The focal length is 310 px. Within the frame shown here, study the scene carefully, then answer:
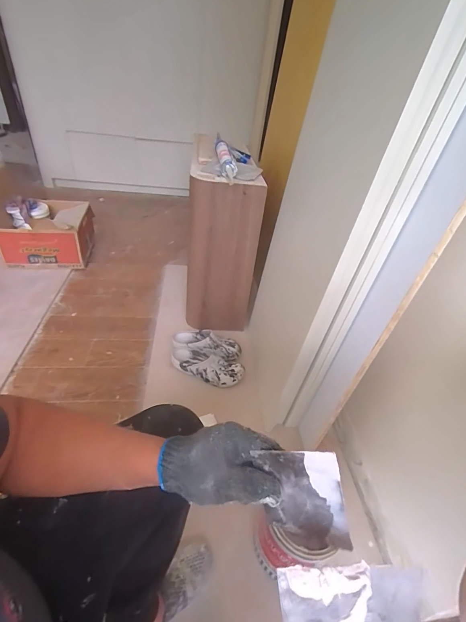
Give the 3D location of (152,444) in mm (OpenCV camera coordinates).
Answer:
(-94, 156, 364)

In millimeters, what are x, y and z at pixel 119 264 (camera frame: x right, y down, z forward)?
(-646, -264, 1759)

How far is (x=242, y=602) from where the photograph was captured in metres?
0.676

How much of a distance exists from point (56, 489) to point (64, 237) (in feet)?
4.592

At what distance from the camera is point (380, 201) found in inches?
22.49

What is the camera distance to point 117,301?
148.5cm

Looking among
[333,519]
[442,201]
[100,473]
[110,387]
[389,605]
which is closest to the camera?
[389,605]

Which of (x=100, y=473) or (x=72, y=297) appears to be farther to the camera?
(x=72, y=297)

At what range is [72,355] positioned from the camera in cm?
118.7

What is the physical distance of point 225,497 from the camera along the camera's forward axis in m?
0.307

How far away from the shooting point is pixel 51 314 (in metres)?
1.370

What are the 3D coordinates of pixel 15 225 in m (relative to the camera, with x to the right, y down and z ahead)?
(-1.171, -0.458, 1.669)

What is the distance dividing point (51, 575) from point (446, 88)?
2.799 feet

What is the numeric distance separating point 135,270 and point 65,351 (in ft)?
2.240

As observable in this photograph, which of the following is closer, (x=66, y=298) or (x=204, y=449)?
(x=204, y=449)

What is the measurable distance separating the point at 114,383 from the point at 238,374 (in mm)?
445

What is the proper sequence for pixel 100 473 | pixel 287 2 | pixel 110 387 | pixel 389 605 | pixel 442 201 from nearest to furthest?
pixel 389 605 < pixel 100 473 < pixel 442 201 < pixel 110 387 < pixel 287 2

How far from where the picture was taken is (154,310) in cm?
140.9

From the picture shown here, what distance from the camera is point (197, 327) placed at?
132.6cm

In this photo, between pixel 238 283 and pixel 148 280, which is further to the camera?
pixel 148 280

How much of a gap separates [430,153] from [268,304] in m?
0.819

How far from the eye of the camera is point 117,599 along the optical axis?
506 millimetres

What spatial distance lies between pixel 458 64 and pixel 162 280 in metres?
1.393
